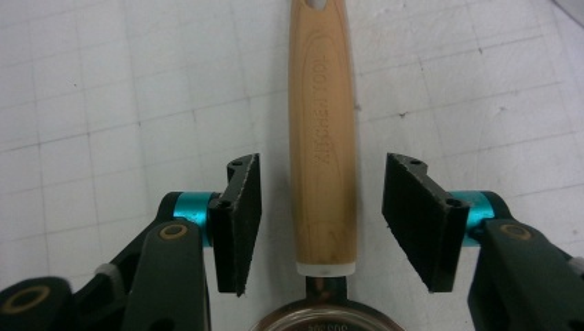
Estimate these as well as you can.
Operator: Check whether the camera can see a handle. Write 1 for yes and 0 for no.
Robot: 1
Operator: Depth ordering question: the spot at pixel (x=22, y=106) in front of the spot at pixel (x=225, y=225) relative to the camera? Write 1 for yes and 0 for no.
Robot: 0
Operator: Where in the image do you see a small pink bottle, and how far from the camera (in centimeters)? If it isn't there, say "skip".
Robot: skip
